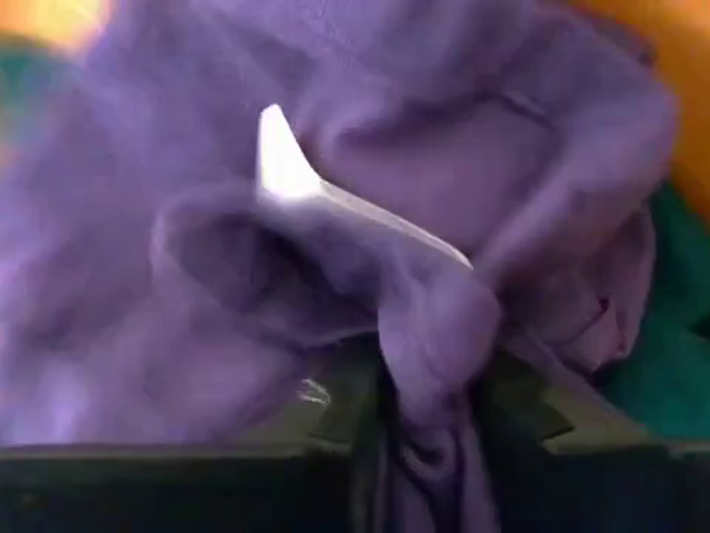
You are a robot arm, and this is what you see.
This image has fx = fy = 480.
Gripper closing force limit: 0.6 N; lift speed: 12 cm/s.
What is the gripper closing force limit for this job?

The gripper closing force limit is 0.6 N.

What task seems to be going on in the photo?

Picking up a cloth

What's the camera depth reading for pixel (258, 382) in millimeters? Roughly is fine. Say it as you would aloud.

ninety-nine millimetres

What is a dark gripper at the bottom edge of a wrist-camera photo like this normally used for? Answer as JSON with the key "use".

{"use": "grasping and holding objects"}

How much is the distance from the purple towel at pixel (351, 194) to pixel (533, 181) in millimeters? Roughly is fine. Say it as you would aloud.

thirty-five millimetres

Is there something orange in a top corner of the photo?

Yes, there is orange in a top corner of the photo.

